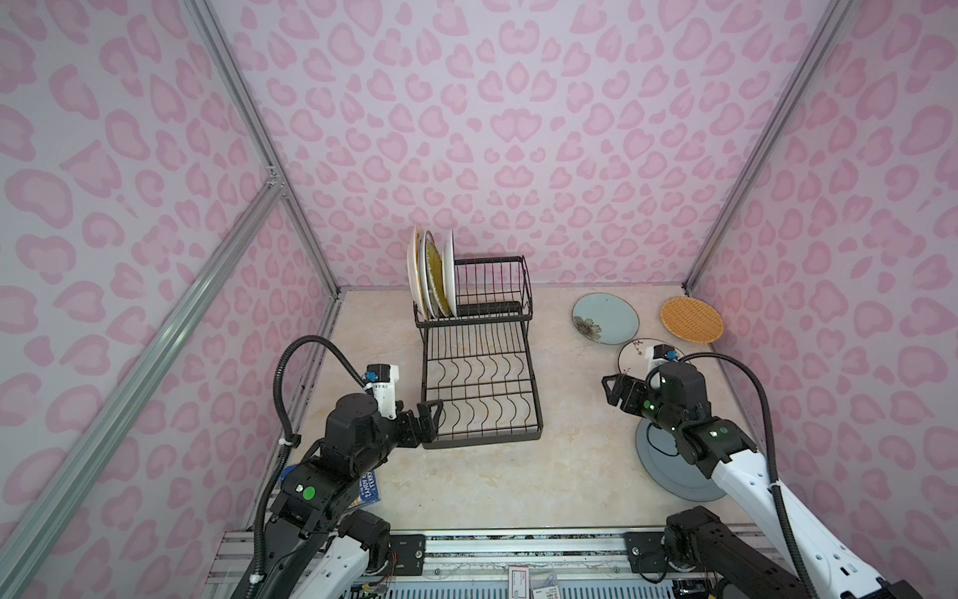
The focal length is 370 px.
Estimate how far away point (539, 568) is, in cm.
73.4
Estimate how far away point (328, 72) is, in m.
0.80
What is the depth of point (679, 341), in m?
1.07
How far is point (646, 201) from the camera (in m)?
1.03
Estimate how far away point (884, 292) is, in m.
0.66
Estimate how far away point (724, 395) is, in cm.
98.4
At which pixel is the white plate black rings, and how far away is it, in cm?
(448, 264), 78.3 cm
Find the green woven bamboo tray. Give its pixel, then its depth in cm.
(434, 266), 77.7 cm
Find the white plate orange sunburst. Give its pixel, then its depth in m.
(425, 286), 0.760 m
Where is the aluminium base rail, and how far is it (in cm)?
(501, 553), 76.3 cm
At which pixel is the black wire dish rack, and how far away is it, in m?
(477, 368), 1.023 m
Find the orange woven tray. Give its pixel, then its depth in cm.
(693, 320), 112.7 cm
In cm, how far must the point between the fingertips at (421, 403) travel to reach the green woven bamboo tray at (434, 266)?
27.8
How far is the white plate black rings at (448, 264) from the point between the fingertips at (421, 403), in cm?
28.6
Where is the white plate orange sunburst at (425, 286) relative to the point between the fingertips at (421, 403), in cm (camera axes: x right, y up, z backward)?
0.0, 22.7, -4.2
